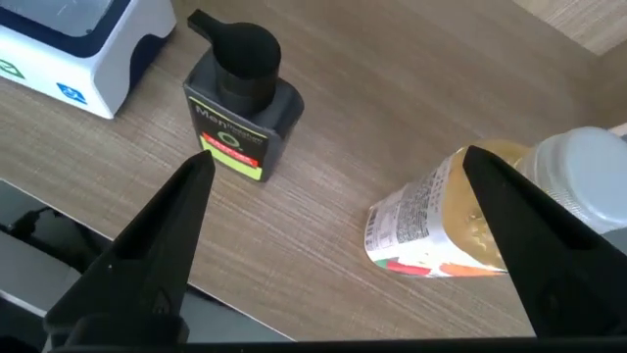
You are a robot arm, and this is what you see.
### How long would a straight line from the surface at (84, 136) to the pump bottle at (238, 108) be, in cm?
15.8 centimeters

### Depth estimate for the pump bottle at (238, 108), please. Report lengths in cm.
16.5 centimeters

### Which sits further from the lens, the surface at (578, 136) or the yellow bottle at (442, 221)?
the yellow bottle at (442, 221)

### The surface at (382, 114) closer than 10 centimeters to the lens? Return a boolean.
false

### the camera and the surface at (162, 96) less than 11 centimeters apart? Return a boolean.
false

